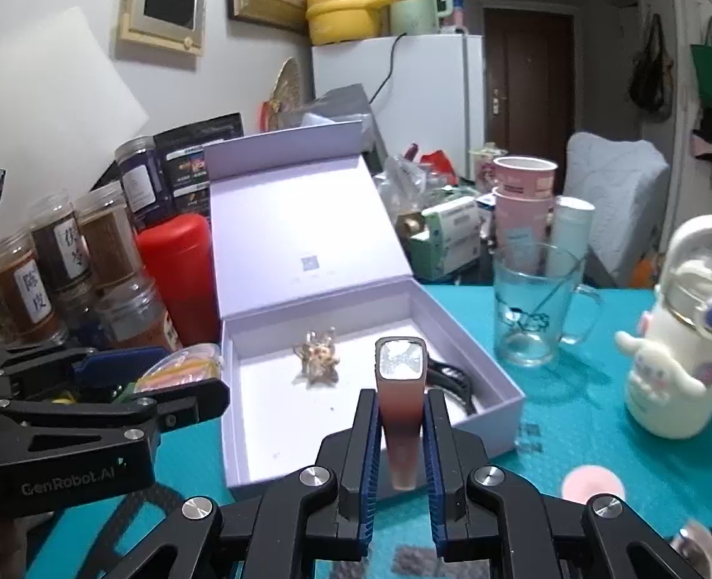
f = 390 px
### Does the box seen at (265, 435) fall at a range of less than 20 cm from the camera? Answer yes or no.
No

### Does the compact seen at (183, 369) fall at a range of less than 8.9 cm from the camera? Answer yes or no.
No

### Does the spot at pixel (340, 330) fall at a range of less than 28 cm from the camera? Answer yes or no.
No

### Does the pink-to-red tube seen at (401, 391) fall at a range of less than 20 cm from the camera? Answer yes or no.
Yes

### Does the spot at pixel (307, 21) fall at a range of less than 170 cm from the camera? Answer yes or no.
Yes

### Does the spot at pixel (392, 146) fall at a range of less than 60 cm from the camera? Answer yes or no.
No

